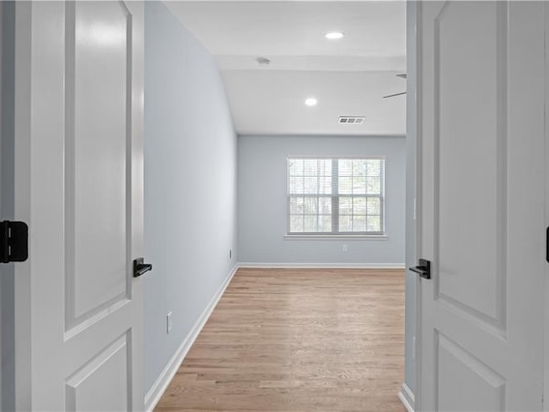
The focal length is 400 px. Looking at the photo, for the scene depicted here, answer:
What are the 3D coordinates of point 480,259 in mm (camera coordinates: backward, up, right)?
(-1126, -153, 590)

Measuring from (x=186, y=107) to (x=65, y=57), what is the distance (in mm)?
2302

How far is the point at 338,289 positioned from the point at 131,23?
465cm

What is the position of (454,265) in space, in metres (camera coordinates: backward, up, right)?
(-1.27, -0.19, 0.58)

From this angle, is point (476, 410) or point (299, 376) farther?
point (299, 376)

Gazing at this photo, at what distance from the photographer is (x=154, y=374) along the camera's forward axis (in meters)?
2.39

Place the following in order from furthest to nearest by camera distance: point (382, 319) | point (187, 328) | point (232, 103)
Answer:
point (232, 103) > point (382, 319) > point (187, 328)

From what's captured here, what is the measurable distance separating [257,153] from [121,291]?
5991 mm

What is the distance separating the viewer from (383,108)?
20.2 feet

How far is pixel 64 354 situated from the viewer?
1032mm

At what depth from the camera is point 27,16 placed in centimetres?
90

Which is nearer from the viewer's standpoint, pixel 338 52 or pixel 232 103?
pixel 338 52

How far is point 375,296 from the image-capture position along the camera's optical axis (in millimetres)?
5088

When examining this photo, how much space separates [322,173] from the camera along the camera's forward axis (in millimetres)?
7365

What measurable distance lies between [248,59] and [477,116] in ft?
12.6

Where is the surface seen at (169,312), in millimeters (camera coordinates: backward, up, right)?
(-2737, -732, -718)

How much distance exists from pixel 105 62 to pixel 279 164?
19.8ft

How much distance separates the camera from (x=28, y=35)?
2.94 feet

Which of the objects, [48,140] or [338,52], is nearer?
[48,140]

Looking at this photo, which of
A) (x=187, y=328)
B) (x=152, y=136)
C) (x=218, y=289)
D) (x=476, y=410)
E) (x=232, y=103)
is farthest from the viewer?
(x=232, y=103)

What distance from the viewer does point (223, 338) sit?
11.6 ft

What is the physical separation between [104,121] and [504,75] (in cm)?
116

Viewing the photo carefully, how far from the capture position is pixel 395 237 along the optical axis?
721 cm
